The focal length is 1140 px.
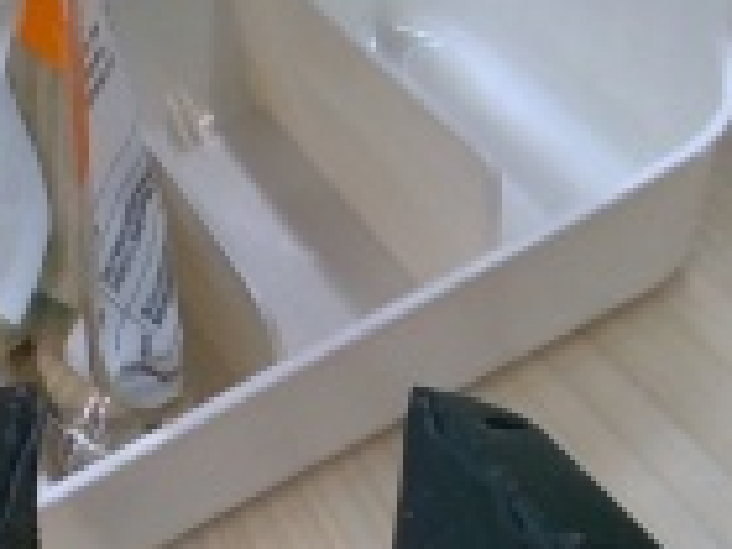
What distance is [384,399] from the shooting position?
254 mm

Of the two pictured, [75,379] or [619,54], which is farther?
[619,54]

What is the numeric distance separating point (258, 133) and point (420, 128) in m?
0.098

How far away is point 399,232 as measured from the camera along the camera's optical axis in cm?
29.5

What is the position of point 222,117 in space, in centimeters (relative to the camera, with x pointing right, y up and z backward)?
(-4.4, 4.7, -34.9)

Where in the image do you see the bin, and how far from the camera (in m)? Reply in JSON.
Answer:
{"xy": [619, 81], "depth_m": 0.296}

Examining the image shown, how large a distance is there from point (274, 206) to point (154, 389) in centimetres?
10.9

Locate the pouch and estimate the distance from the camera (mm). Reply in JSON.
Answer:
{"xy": [44, 107], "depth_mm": 212}

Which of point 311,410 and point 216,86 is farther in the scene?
point 216,86

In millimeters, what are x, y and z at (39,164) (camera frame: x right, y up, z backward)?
(-65, 22, -223)

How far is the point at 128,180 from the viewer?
9.36 inches

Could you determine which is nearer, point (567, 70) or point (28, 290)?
point (28, 290)

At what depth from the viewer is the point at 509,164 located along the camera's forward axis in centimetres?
32.7

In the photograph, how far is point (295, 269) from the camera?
1.013 ft

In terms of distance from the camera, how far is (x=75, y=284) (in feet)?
0.730

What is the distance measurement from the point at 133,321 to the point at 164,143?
0.414 ft

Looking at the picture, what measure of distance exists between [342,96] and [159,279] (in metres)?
0.081

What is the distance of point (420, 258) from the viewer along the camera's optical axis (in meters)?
0.289

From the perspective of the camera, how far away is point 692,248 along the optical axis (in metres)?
0.280
